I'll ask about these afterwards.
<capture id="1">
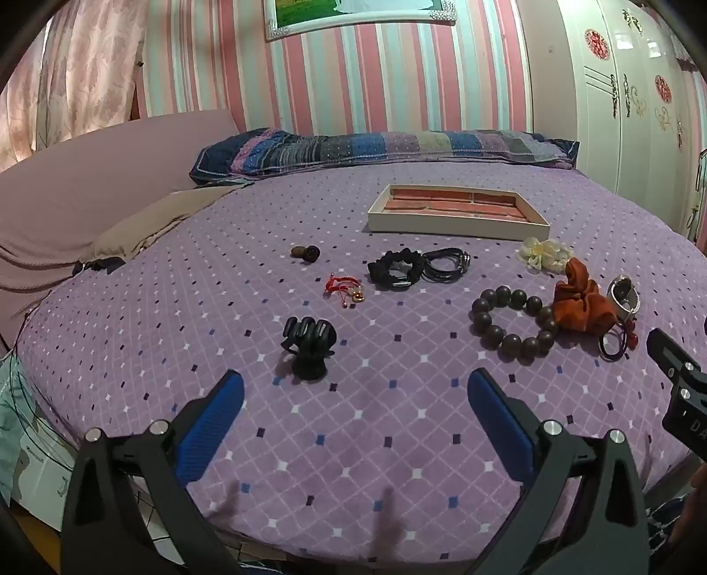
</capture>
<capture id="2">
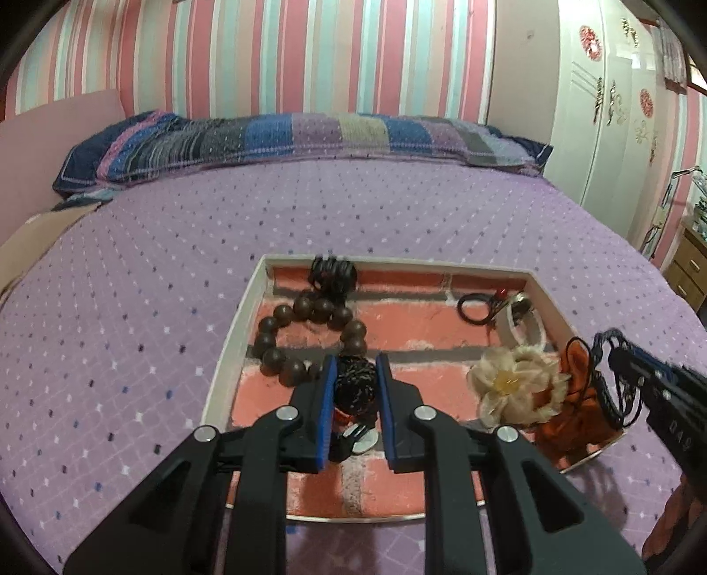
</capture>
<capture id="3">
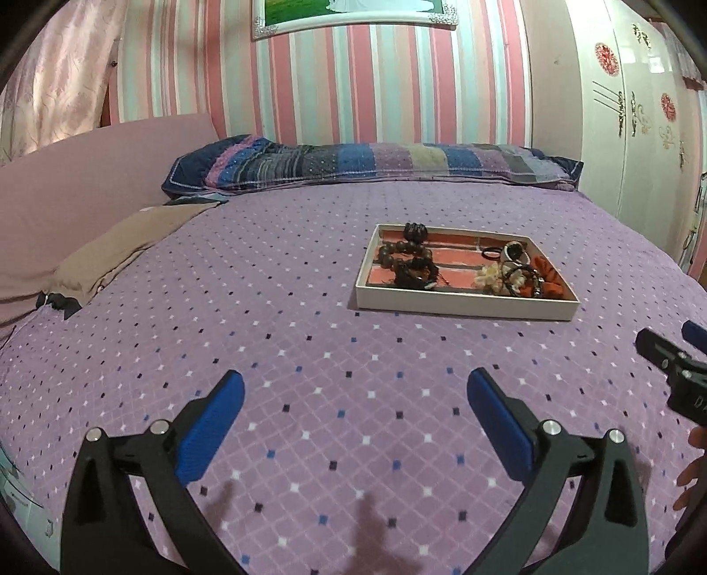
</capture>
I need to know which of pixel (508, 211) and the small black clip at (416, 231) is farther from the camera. pixel (508, 211)
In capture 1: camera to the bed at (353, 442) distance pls 18.5 cm
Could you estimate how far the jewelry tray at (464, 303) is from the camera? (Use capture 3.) 33.6 cm
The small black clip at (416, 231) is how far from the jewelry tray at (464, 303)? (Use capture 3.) 21.2 cm
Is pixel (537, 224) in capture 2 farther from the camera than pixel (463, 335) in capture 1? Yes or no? yes
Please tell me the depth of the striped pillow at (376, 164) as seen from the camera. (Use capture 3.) 110.3 cm
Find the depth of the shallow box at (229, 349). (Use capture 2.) 19.2 cm
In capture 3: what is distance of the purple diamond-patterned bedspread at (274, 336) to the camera 33.2 cm
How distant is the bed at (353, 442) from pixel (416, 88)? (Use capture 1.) 204.5 cm
